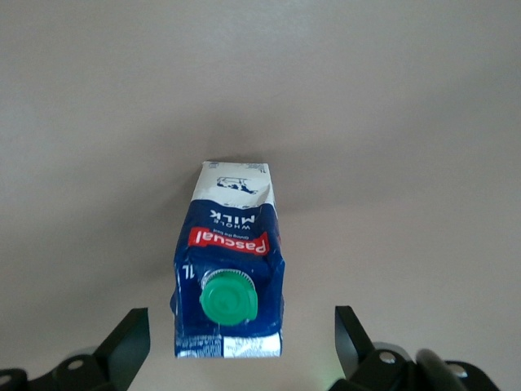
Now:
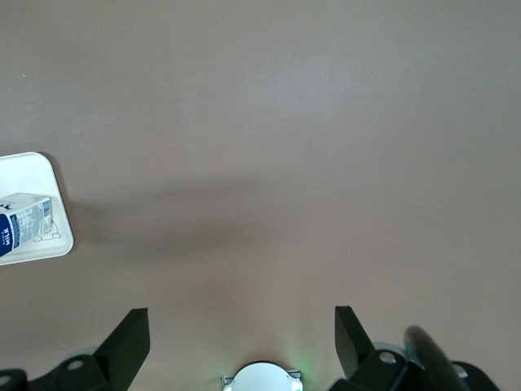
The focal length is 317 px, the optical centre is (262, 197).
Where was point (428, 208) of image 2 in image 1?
[496, 149]
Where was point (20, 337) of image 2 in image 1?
out of view
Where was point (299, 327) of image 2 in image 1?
[331, 361]
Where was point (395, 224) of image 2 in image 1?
[446, 187]
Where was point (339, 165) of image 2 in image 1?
[336, 118]
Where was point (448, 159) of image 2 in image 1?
out of view
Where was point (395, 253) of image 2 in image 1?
[452, 230]
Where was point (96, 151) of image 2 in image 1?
out of view
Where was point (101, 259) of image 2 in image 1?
[13, 357]
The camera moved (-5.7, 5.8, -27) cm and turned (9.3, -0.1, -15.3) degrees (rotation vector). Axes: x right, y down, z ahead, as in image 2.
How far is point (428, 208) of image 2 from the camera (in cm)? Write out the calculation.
Match in image 1: (496, 149)
Lens distortion: small
With the camera's turn undone = (496, 149) rotated by (-9.3, 0.1, 15.3) degrees = (495, 264)
Shift in x = 495 - 428 = 67 px
Pixels from centre = 495 - 262 = 233 px
Depth = (focal length * move right - pixels from centre * move ahead) / shift = (317 * (-5.7) - 233 * (-27)) / 67 = (-1806.9 - (-6291)) / 67 = 4484.1 / 67 = 66.9 cm
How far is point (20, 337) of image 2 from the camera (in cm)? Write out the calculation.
Match in image 1: out of view, so can't triangulate
Estimated depth ≈ 71.5 cm
